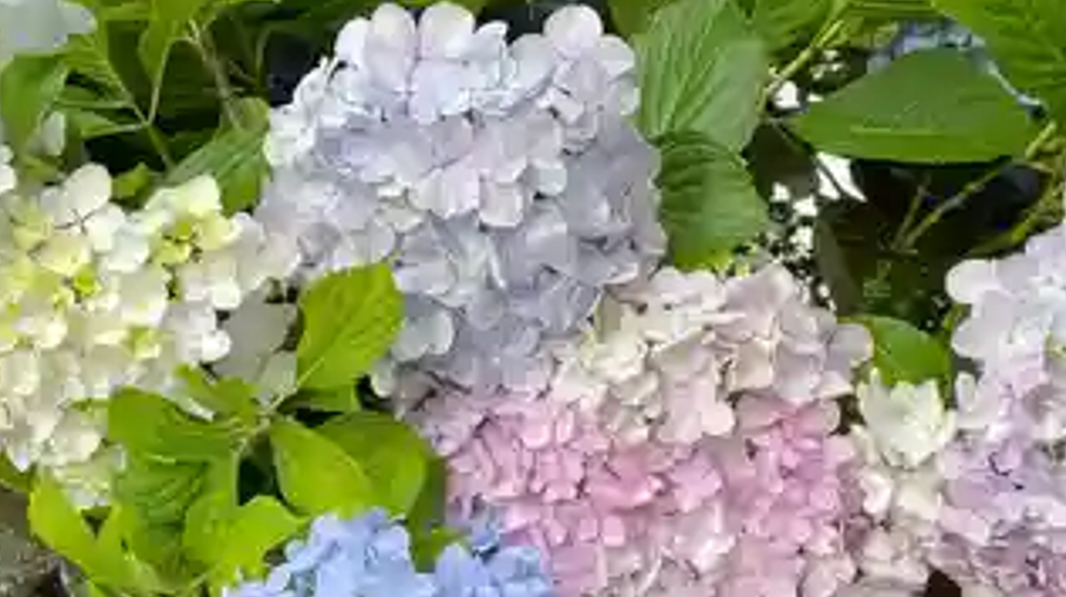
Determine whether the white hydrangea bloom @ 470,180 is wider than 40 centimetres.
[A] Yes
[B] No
B
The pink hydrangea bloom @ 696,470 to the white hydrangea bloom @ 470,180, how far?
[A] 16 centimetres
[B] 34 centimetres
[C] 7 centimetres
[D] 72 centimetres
A
